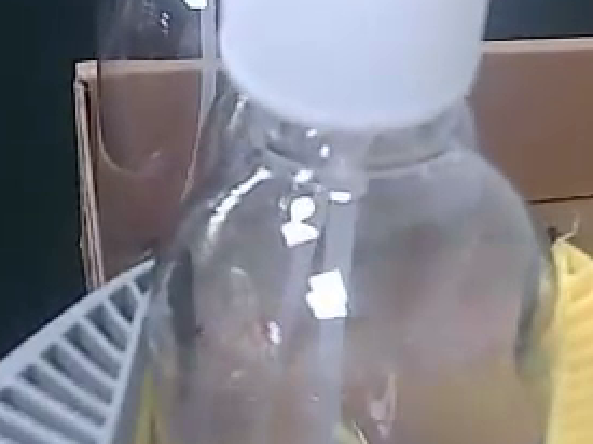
What's the z-distance of pixel (78, 350) from the camera? A rough figure will do. Reply in plain English.
Answer:
Around 10cm.
Camera distance of pixel (26, 386)? A rough figure will do. Reply in plain English.
Answer:
Somewhere near 10cm.
Tell which is farther away: pixel (108, 365) or pixel (31, 80). Reply in plain English.
Answer:
I think pixel (31, 80).
In this picture, how far from the camera is pixel (3, 207)? A rough figure will do. Reply in plain English.
Answer:
It's roughly 24cm from the lens.
